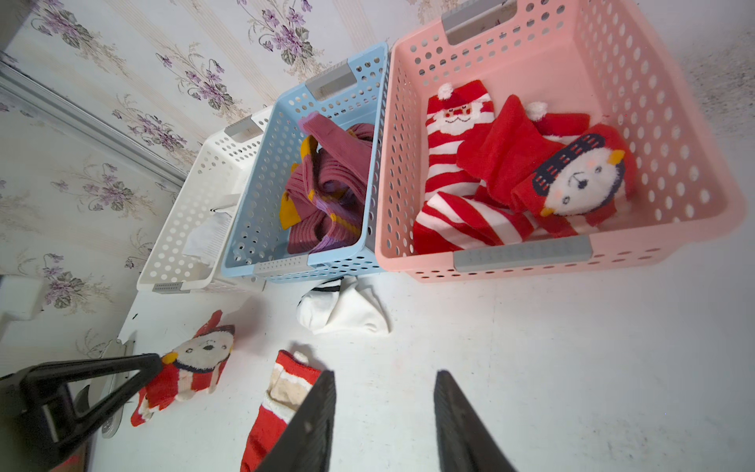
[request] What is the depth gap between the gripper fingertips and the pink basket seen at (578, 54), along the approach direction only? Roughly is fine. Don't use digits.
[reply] thirty centimetres
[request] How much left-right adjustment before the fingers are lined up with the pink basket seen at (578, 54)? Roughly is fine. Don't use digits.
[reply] twenty-two centimetres to the right
